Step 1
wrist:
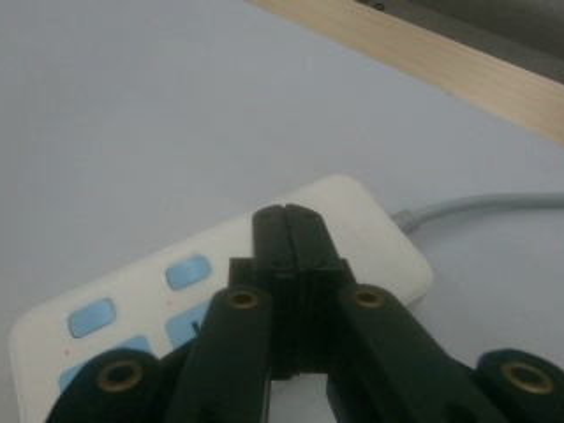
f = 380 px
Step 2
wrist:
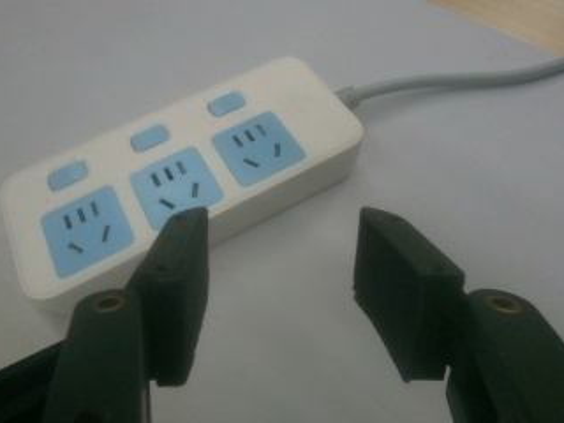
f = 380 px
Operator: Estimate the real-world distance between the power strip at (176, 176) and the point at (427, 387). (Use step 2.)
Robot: about 5.4 inches
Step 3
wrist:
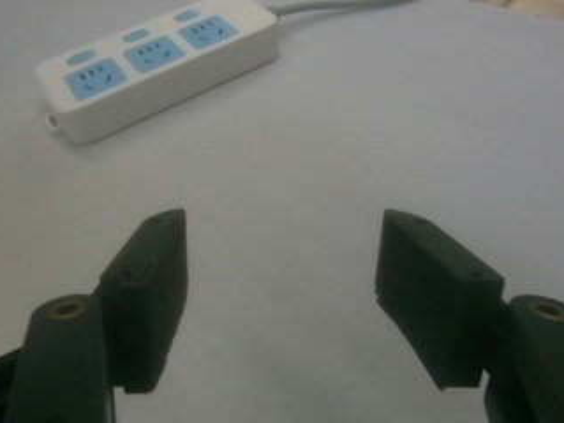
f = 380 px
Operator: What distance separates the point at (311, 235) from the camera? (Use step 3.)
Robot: about 7.9 inches
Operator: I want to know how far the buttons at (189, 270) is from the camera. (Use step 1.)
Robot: about 6.2 inches
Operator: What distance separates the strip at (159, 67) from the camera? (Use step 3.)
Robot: about 9.4 inches
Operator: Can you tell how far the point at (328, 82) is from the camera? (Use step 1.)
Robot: about 10.8 inches
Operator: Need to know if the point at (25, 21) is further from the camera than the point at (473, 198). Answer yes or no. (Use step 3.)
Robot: yes
